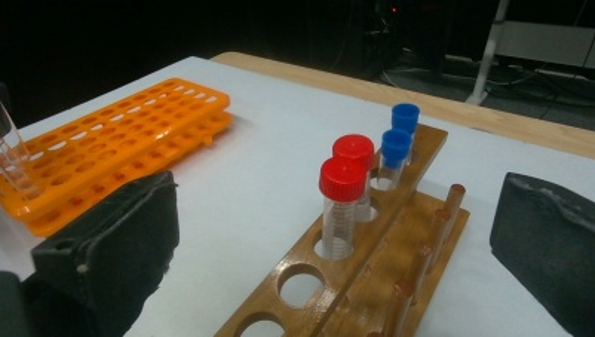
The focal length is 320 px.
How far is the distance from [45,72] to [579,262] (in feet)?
4.114

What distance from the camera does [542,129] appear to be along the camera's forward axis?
1.343 feet

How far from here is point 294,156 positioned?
0.374 meters

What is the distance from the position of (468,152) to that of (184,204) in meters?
0.310

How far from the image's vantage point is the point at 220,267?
0.266m

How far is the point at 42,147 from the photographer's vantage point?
34.3cm

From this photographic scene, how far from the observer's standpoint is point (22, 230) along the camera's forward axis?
315mm

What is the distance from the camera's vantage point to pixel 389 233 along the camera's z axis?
0.260 meters

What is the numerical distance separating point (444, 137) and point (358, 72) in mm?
1556

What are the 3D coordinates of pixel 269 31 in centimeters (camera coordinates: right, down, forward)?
(-14.1, -68.5, 160.8)

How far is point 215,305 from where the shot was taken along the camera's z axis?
0.792 feet

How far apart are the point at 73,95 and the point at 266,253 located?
1096mm

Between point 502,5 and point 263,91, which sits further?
point 502,5

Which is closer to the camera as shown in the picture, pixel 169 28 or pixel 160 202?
pixel 160 202

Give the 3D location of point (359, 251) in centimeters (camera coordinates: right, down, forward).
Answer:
(3.2, 4.3, 16.7)

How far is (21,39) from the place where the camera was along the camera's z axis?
900 millimetres

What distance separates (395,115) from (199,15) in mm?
1454

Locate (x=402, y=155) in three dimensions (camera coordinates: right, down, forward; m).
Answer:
(0.058, -0.007, 0.178)

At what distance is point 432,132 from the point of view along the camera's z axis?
24.3 centimetres

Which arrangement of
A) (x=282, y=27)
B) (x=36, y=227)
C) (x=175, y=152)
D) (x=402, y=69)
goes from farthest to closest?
(x=402, y=69), (x=282, y=27), (x=175, y=152), (x=36, y=227)

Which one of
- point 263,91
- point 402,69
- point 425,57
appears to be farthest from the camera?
point 402,69

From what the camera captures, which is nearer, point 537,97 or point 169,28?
point 169,28

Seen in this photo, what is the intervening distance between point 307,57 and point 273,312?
1.613 m
